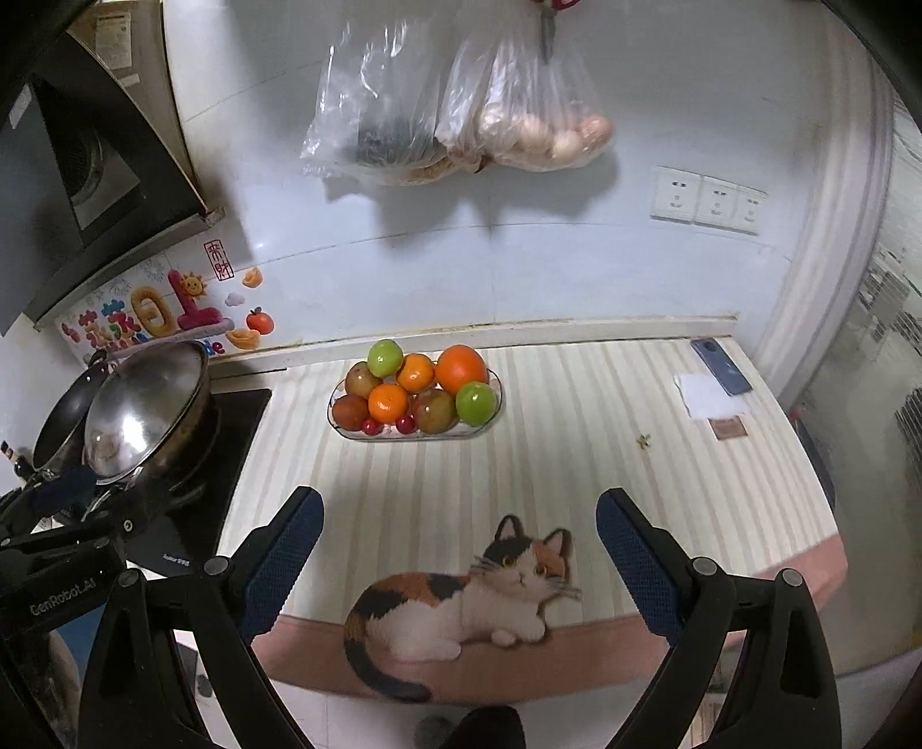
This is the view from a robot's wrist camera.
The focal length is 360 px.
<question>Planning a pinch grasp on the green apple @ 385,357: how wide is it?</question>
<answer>approx. 6 cm</answer>
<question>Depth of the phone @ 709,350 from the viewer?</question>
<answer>approx. 59 cm</answer>
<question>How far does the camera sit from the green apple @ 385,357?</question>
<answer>approx. 52 cm</answer>
